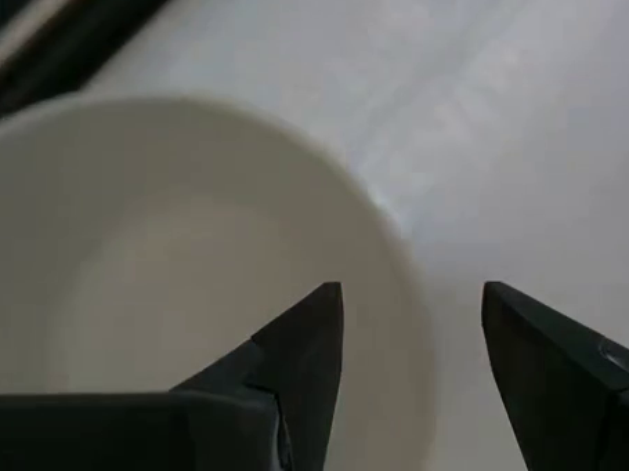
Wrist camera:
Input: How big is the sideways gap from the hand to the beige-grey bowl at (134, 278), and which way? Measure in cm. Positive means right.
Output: -11.5
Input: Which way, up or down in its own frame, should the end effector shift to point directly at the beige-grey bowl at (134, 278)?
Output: down
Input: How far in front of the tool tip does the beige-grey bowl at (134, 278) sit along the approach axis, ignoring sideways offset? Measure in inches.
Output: 3.2
